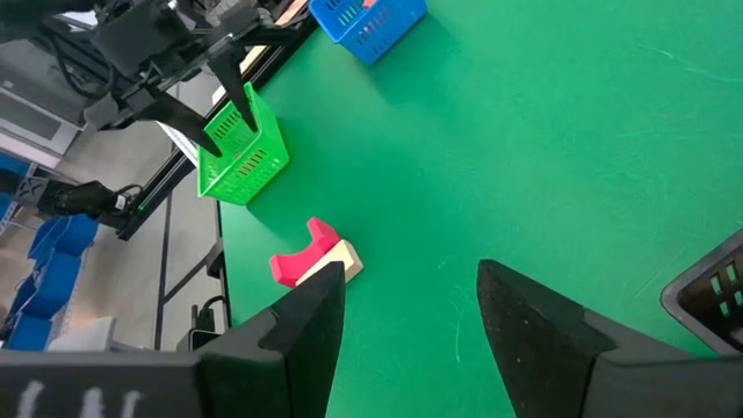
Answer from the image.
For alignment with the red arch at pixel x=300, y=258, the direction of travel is left.
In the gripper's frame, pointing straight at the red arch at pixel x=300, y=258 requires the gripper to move down.
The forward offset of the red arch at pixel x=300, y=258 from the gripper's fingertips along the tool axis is 20.2 centimetres.
